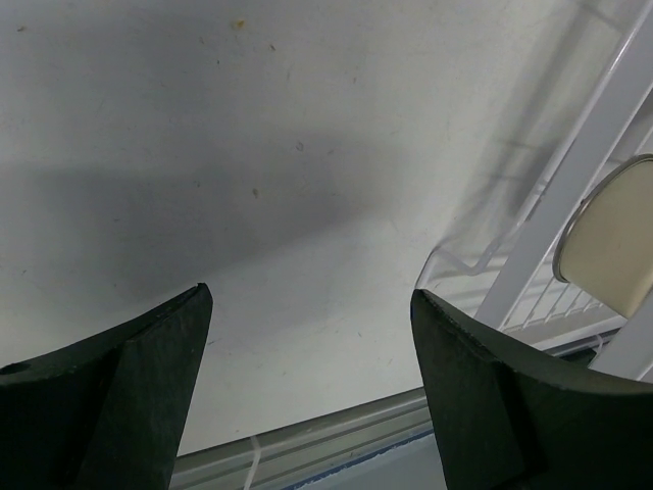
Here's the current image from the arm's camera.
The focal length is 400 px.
With pixel columns counted from the left edge, is the centre column minus the beige bowl located at (604, 252)'s column negative or positive?
=> negative
Would a gripper entering from the left border of the photo reach the dish rack located at (547, 313) sooner than one entering from the right border?
=> no
Would turning the camera left swing it away from or toward the dish rack located at (547, 313)?
=> away from
